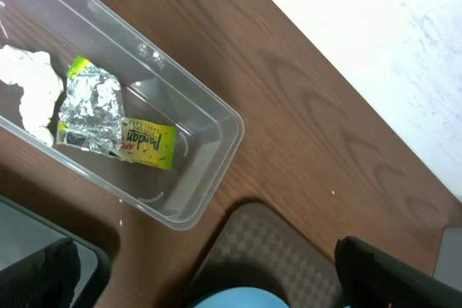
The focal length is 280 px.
[request] Relative to where the hand is now, is the silver wrapper left or right? Answer in a sentence.
[reply] For the silver wrapper, it's left.
[request] How far do I need to slide sideways to line up with the white scrap at <20, 67> in centimeters? Tell me briefly.
[reply] Around 17.6cm to the left.
[request] Estimate how much forward motion is left before the fingertips draw even with the white scrap at <20, 67>. Report lengths in centimeters. Tell me briefly.
[reply] 20.1cm.
[request] fingertips to the silver wrapper, forward component along the gripper's pointing direction only in centimeters? Tell me briefly.
[reply] The silver wrapper: 21.1cm.
